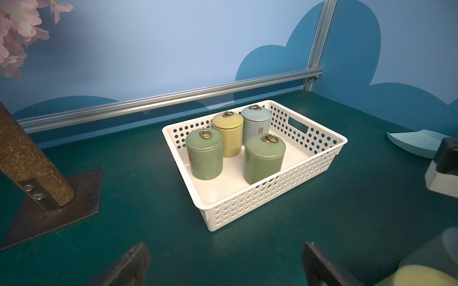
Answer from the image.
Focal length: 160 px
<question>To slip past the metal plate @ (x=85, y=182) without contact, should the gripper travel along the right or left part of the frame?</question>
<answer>Right</answer>
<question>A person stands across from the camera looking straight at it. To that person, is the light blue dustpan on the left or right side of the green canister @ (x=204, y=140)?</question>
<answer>Left</answer>
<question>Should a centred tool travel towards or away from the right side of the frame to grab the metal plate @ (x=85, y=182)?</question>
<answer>Away from</answer>
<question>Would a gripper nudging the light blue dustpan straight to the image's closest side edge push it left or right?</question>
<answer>Right</answer>
